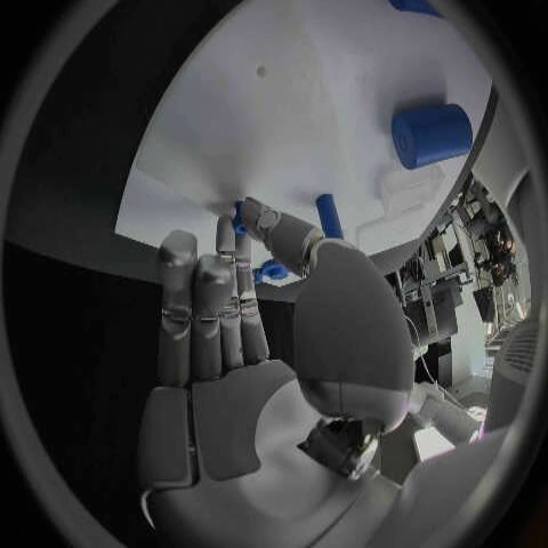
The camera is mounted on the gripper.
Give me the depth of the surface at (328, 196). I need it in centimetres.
12.5 cm
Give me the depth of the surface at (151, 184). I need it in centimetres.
9.9 cm
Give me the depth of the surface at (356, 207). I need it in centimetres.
15.9 cm
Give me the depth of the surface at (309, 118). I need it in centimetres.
7.3 cm
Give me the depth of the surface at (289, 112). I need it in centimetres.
6.9 cm
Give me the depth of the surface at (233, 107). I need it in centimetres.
6.2 cm
